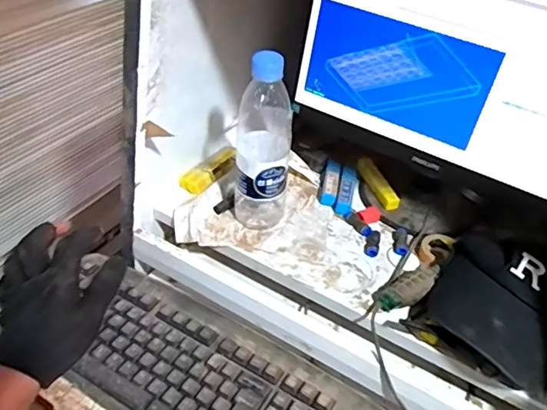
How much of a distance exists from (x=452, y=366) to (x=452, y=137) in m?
0.277

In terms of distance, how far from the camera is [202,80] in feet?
2.242

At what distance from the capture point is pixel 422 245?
0.662 metres

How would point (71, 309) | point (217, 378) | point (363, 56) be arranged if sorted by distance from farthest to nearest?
point (363, 56) → point (217, 378) → point (71, 309)

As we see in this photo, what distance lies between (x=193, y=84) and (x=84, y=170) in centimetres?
133.2

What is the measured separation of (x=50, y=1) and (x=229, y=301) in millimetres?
1578

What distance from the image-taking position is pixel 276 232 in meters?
0.668

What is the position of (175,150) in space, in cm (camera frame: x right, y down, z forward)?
(-12.9, -7.2, 69.0)

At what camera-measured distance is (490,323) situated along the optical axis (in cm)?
50.8

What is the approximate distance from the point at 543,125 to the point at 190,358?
1.551 ft

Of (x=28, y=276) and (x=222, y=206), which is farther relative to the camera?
(x=222, y=206)

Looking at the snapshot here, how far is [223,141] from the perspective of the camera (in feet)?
2.517

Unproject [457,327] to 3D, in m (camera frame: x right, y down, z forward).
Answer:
(0.182, 0.121, 0.518)

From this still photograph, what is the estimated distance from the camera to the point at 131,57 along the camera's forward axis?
1.698 ft

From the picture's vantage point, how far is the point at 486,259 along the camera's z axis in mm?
556

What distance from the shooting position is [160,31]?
558 millimetres

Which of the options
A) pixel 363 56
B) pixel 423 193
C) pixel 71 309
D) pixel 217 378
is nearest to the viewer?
pixel 71 309

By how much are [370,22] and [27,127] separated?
1.350 meters

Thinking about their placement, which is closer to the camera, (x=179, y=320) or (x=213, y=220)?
(x=179, y=320)

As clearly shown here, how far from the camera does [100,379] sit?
53.6 cm

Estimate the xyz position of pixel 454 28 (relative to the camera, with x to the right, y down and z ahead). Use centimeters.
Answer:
(20.6, -20.2, 59.8)

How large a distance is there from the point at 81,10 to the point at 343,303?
1500 mm

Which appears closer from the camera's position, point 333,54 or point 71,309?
point 71,309
